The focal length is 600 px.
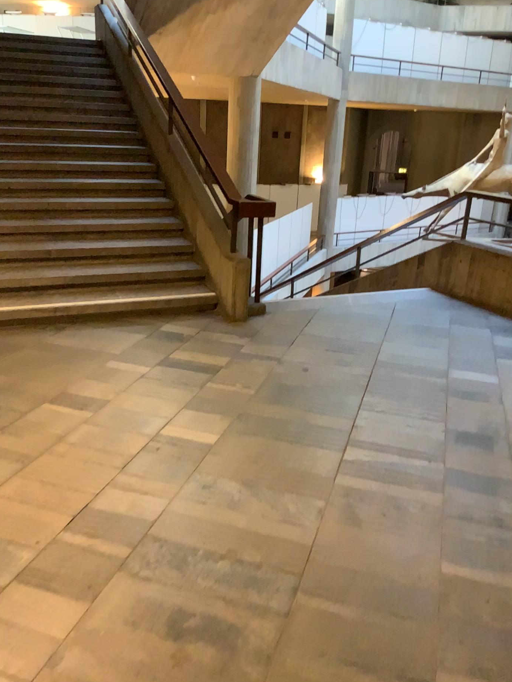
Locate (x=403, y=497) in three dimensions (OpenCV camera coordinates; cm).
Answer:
(63, 66, 255)

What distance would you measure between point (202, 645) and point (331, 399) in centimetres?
185

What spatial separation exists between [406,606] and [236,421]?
4.52 feet

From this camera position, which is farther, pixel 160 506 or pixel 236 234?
pixel 236 234

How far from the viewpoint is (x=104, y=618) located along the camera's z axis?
1868 millimetres

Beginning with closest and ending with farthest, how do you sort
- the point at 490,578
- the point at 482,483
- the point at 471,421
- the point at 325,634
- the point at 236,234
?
the point at 325,634 → the point at 490,578 → the point at 482,483 → the point at 471,421 → the point at 236,234

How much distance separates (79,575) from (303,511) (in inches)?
35.0

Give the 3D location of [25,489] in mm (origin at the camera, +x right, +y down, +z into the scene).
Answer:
(-953, 614, 2479)

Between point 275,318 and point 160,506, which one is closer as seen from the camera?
point 160,506

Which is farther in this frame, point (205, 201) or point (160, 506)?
point (205, 201)

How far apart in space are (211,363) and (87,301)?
4.12ft

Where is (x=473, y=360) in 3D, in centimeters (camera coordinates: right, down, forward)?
(150, 13, 412)

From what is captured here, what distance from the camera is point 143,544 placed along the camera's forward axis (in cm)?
219

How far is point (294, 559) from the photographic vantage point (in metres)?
2.16

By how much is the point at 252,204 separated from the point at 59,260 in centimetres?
165

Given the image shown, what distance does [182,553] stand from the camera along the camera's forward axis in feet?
7.08

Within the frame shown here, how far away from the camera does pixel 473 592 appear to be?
2.05 m

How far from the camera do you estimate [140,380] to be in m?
3.57

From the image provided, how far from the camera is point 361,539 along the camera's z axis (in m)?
2.28

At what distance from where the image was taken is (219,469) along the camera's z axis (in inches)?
106

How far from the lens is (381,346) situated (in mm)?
4318

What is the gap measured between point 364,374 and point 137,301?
6.22ft

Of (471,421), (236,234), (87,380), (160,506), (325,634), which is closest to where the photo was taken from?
(325,634)
